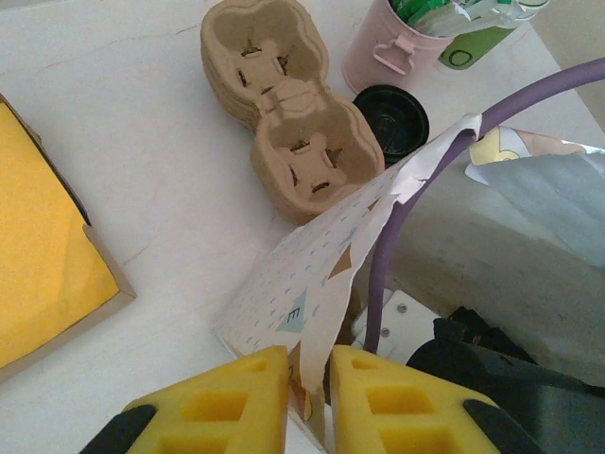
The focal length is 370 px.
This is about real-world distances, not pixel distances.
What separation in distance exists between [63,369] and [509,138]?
35.4cm

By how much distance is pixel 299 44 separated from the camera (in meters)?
0.355

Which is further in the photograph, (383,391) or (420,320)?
(420,320)

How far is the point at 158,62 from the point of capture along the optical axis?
15.63 inches

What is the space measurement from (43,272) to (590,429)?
1.162ft

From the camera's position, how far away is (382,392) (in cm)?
7.0

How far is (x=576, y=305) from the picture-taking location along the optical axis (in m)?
0.179

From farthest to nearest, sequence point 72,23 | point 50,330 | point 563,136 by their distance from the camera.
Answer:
1. point 563,136
2. point 72,23
3. point 50,330

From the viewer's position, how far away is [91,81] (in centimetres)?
37.3

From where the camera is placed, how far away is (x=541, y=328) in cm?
20.4

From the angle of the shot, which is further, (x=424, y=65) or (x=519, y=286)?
(x=424, y=65)

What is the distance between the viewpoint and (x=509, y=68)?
530 millimetres

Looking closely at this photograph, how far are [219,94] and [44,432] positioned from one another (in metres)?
0.315

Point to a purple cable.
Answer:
(396,218)

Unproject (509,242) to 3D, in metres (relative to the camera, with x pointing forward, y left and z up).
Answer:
(0.179, -0.100, -0.008)

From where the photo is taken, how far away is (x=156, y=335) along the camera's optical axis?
327mm

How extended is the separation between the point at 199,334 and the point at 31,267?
0.148 metres

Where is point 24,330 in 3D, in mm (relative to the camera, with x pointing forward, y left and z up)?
(288, 219, -82)
